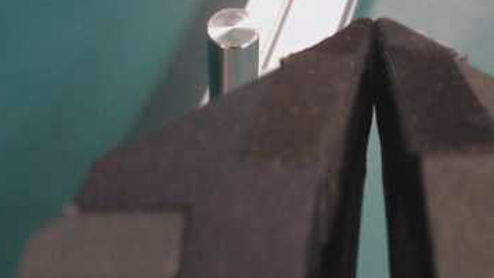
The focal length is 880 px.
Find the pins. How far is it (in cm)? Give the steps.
Position in the image: (230, 49)
Edge pixels: (206, 53), (258, 53)
Apparent size = 258 − 206 = 52 px
True size ≈ 1.1 cm
Depth = focal length × true size ÷ apparent size = 880 × 1.1 ÷ 52 = 18.6 cm
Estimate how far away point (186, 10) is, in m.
0.31
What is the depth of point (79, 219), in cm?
7.3
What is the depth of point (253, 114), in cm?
9.8
